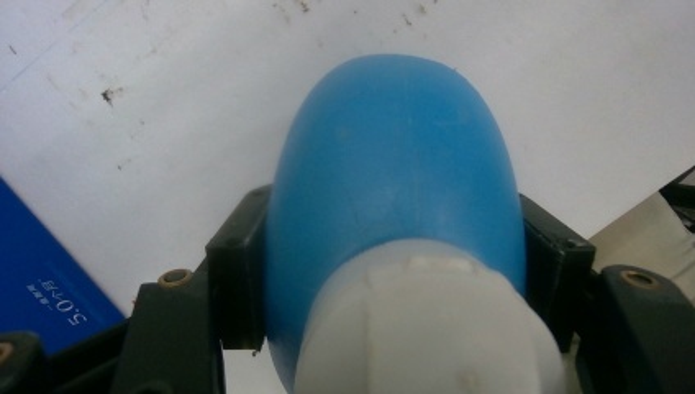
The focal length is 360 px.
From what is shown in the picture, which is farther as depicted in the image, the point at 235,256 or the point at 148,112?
the point at 148,112

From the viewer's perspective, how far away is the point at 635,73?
0.22 m

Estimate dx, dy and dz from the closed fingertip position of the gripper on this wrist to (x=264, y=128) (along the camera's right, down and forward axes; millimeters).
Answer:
(-61, -49, 105)

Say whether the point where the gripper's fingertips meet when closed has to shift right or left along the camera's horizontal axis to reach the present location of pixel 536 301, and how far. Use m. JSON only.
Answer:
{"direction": "right", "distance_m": 0.034}

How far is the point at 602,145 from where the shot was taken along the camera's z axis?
22.5 centimetres

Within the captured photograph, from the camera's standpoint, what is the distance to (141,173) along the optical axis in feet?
0.72

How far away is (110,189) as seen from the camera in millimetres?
221

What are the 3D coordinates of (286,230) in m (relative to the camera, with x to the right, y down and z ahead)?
(-0.013, 0.007, 0.078)

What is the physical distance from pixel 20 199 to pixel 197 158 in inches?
4.50

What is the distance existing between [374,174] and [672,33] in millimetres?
257

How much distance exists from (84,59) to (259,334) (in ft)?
0.71

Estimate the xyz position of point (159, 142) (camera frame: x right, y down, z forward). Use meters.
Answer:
(-0.116, -0.034, 0.218)

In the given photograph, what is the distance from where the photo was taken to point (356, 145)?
0.08 metres

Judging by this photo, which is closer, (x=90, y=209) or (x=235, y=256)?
(x=235, y=256)

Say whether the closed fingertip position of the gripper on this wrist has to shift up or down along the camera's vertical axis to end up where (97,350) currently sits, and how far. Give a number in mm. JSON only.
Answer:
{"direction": "down", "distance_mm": 21}

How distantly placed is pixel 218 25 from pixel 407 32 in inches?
4.39

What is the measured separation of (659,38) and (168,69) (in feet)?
0.98

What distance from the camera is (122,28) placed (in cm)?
20.7

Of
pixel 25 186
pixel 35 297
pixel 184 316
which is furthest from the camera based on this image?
pixel 25 186

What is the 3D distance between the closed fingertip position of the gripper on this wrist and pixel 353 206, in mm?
43

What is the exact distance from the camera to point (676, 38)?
0.22m

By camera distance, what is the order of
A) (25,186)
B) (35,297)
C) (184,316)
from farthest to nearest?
(25,186), (35,297), (184,316)

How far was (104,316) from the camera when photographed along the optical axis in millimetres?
223

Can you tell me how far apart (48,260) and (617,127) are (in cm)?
36.2

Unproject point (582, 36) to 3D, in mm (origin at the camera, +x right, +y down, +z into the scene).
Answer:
(143, -97, 214)

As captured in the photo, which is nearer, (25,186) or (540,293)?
(540,293)

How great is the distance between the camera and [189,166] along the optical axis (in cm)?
22.1
